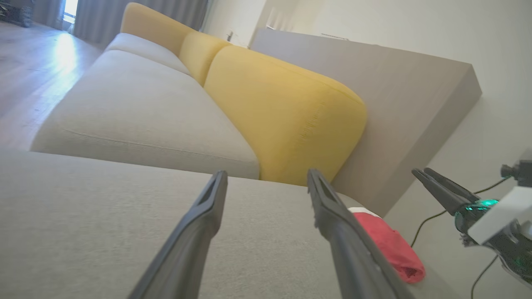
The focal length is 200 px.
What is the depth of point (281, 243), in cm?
30.6
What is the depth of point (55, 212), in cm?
20.0
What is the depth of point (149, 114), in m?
0.547
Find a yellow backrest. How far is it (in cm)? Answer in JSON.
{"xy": [294, 111], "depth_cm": 66.9}
